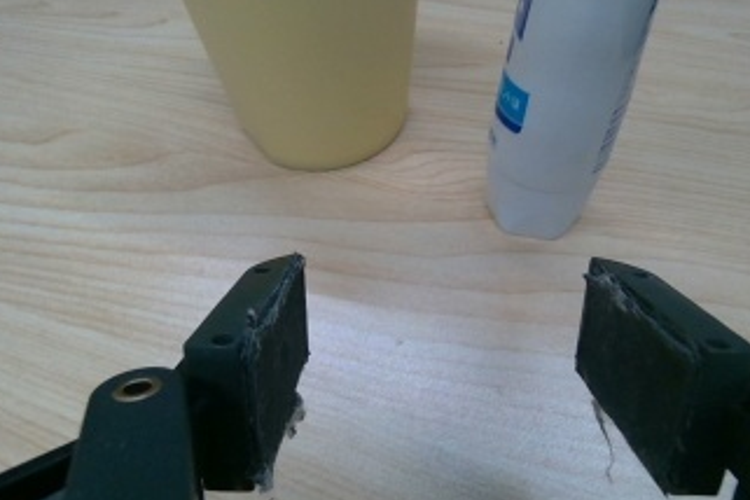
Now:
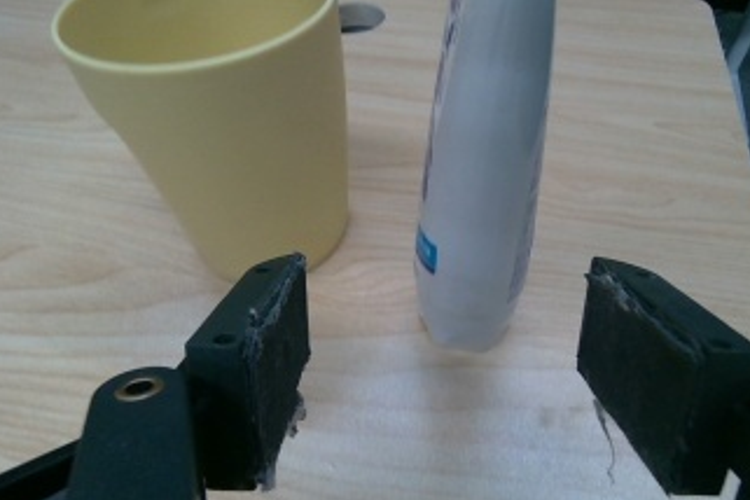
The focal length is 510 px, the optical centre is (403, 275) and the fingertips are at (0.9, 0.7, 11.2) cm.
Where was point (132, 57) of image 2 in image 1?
out of view
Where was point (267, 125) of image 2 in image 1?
out of view
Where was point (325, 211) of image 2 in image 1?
[385, 110]
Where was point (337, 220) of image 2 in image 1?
[397, 117]
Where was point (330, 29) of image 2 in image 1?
out of view
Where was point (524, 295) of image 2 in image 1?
[598, 189]
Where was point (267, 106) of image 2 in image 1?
out of view
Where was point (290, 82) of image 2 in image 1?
out of view
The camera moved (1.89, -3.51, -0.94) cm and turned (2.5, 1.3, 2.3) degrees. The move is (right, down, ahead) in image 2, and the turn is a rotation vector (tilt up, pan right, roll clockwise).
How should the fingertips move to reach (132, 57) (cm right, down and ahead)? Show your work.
Same point in image 1: out of view, so can't triangulate
Depth ≈ 18.3 cm
Right of the camera = (x - centre x) × depth / focal length = (132 - 403) × 18.3 / 510 = -9.7 cm
Down from the camera = (y - centre y) × depth / focal length = (57 - 275) × 18.3 / 510 = -7.8 cm
From the fingertips = (right, down, depth) - fingertips = (-9.7, -7.8, 18.3) - (0.9, 0.7, 11.2) = (-10.6, -8.5, 7.1) cm
Between the fingers? no
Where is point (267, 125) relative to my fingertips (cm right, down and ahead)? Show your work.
Same point in image 1: out of view, so can't triangulate
Depth ≈ 15.0 cm
Right of the camera = (x - centre x) × depth / focal length = (267 - 403) × 15.0 / 510 = -4.0 cm
Down from the camera = (y - centre y) × depth / focal length = (125 - 275) × 15.0 / 510 = -4.4 cm
From the fingertips = (right, down, depth) - fingertips = (-4.0, -4.4, 15.0) - (0.9, 0.7, 11.2) = (-4.9, -5.1, 3.8) cm
Between the fingers? no
